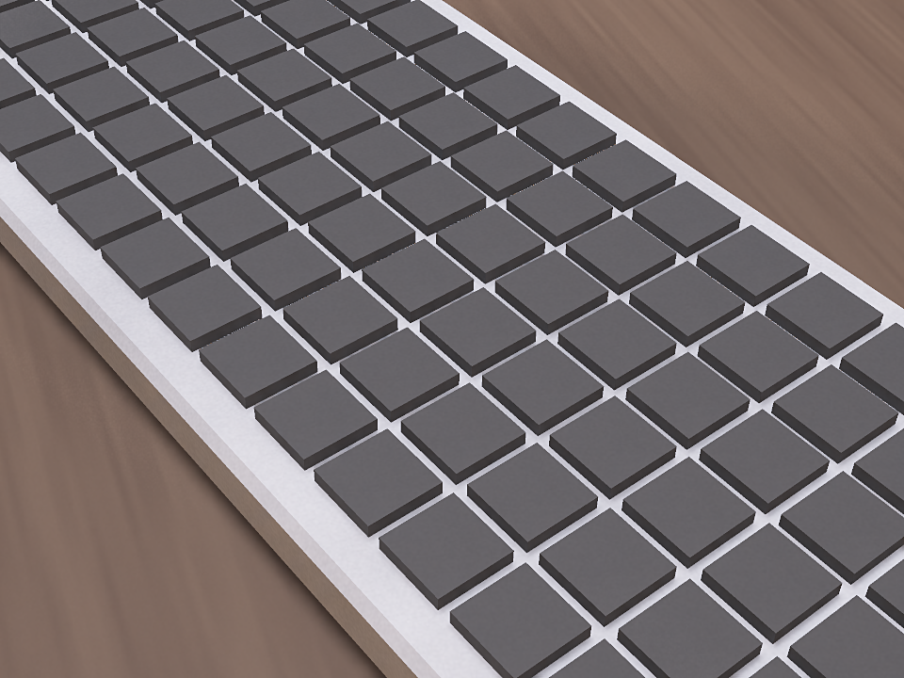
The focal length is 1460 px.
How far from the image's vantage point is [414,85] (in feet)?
1.118

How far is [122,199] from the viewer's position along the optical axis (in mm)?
308

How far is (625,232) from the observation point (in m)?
0.303

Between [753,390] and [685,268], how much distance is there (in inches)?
1.36

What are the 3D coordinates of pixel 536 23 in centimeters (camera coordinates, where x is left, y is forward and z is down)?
(-2.3, 39.4, -8.5)

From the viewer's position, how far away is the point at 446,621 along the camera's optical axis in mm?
235

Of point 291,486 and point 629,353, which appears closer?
point 291,486

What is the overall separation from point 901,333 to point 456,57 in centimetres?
12.8

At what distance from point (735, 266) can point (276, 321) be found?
9.3 cm

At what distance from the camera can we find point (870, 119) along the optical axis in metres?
0.363

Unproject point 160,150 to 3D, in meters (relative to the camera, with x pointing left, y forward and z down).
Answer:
(0.064, 0.322, -0.042)

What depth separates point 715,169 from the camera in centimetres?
34.7

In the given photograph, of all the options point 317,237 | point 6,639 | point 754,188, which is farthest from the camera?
point 754,188

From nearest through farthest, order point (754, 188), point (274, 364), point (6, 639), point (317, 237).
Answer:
point (6, 639)
point (274, 364)
point (317, 237)
point (754, 188)

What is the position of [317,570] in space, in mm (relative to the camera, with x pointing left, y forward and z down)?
(23, 246, 39)

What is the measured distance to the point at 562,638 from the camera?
0.229 meters

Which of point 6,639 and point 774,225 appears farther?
point 774,225

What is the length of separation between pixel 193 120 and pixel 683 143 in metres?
0.117

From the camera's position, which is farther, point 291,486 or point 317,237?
point 317,237

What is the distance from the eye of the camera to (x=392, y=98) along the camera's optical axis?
1.105ft

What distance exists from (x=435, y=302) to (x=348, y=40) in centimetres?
9.6

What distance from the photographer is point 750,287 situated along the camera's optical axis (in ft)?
0.954

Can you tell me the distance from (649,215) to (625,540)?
0.088 m
